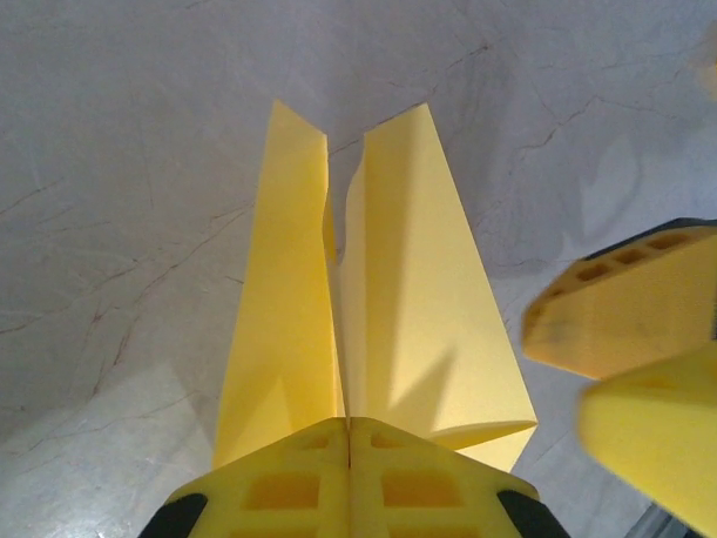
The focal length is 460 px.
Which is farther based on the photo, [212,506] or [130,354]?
[130,354]

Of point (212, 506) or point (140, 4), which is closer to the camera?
point (212, 506)

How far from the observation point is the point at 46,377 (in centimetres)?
10.7

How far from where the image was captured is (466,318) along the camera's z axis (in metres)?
0.132

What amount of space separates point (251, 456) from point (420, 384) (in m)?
0.065

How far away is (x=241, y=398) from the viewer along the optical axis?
0.437ft

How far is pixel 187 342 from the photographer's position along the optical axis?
4.95 inches

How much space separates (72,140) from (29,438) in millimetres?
72

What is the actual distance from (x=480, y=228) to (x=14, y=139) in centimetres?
15.7

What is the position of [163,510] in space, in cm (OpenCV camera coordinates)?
(-2.6, 3.2, 6.0)

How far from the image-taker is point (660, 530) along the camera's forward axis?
299 mm

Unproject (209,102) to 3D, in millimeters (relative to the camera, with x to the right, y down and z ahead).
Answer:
(-41, -46, 127)

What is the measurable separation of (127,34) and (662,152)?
293 mm

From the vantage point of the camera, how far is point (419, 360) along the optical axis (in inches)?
5.09

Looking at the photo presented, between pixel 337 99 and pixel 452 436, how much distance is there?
0.359ft

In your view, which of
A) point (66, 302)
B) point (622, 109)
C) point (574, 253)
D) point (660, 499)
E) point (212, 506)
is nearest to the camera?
point (212, 506)

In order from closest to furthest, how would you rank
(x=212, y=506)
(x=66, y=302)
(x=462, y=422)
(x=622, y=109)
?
(x=212, y=506)
(x=66, y=302)
(x=462, y=422)
(x=622, y=109)

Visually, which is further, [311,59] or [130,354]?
[311,59]

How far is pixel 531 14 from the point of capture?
0.205 metres

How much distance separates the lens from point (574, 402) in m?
0.236

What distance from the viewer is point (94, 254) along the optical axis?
0.368 feet

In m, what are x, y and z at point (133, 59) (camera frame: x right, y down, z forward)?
(-0.058, -0.054, 0.115)
